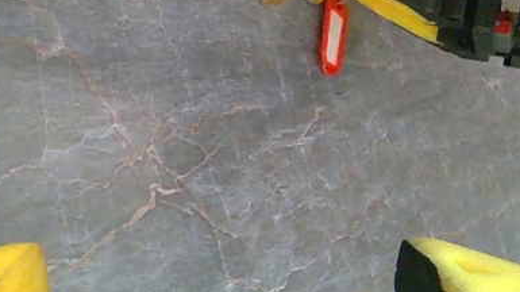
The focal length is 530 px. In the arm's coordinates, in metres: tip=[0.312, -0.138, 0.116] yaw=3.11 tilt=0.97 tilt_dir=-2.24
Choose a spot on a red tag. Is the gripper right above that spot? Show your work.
Red tag: pixel (335, 20)
Where the gripper would land: (13, 245)
Error right in the image: about 0.158 m
Error up in the image: about 0.111 m
Image right, in the arm's axes = (cos(yaw), sin(yaw)) = (cos(3.11), sin(3.11)) = (-1.000, 0.032)
Image up, in the arm's axes = (-sin(yaw), cos(yaw)) = (-0.032, -1.000)
Move = error right * image right + error up * image up = 0.158 * (-1.000, 0.032) + 0.111 * (-0.032, -1.000) = (-0.162, -0.106) m
New position = tip + move = (0.312, -0.138) + (-0.162, -0.106) = (0.150, -0.244) m
Length of the move = sqrt((-0.162)^2 + (-0.106)^2) = 0.194 m
Lined up (within 0.02 m)? 0.194 >= 0.02, so no
